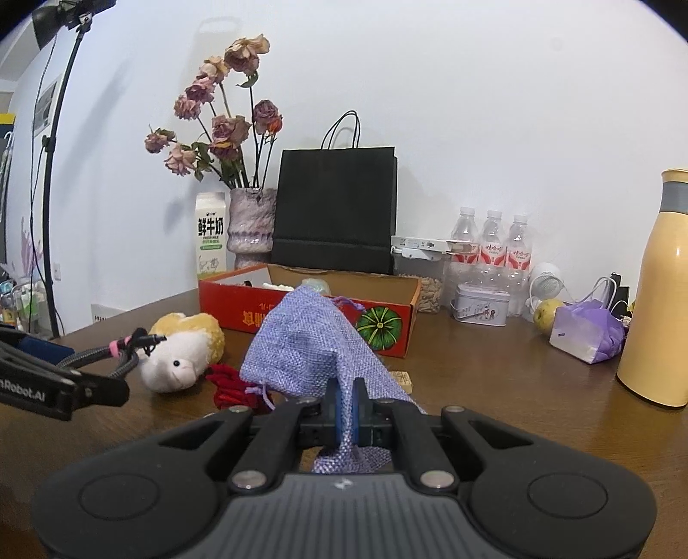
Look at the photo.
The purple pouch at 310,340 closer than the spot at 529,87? Yes.
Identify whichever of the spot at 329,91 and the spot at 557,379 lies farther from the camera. The spot at 329,91.
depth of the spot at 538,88 52.0 cm.
